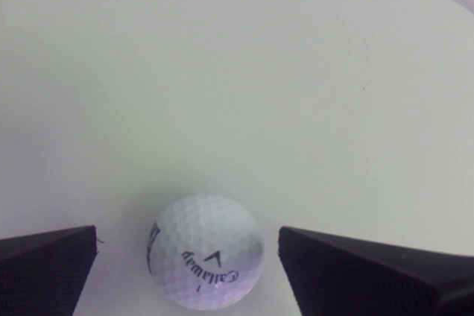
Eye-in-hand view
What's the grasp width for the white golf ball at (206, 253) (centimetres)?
4 cm
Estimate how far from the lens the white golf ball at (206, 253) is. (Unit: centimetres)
10 cm
